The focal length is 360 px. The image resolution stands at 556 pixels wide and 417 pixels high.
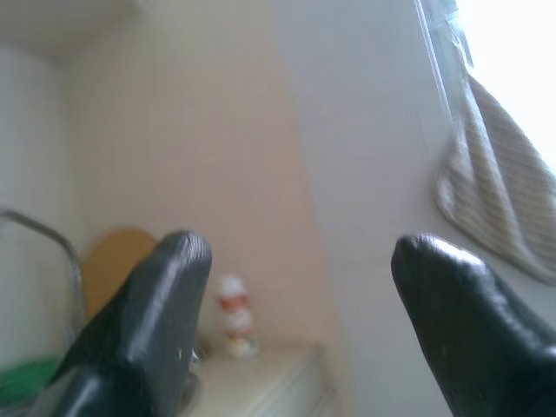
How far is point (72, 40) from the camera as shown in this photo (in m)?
0.841

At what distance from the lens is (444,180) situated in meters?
0.518

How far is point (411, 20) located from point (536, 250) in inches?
15.08

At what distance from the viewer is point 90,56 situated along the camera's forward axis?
809 mm

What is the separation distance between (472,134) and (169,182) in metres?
0.556

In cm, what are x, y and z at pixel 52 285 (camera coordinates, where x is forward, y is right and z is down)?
(75.7, -48.7, 16.5)

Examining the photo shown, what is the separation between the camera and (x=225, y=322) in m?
0.625

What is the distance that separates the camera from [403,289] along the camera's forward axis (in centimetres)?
9.7

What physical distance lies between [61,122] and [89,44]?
0.190m

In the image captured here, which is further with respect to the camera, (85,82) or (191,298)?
(85,82)

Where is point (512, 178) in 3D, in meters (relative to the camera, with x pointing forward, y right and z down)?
(0.486, 0.322, -0.041)

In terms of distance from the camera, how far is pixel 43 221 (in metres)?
0.792

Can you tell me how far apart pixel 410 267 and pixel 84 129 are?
86.4 centimetres

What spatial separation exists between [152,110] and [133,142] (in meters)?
0.079

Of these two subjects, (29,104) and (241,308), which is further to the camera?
(29,104)

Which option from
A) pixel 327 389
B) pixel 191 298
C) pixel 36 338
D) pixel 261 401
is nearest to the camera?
pixel 191 298

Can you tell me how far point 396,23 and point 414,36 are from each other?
0.043 metres

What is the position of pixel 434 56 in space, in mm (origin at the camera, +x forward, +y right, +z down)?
(523, 231, -227)

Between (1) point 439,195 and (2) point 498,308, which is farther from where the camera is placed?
(1) point 439,195

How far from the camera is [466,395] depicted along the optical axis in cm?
6.9

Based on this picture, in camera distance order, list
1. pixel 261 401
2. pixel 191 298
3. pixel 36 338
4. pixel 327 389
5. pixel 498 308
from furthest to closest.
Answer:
pixel 36 338 > pixel 327 389 > pixel 261 401 > pixel 191 298 > pixel 498 308

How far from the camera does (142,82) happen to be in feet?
2.531

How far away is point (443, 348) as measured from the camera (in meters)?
0.077
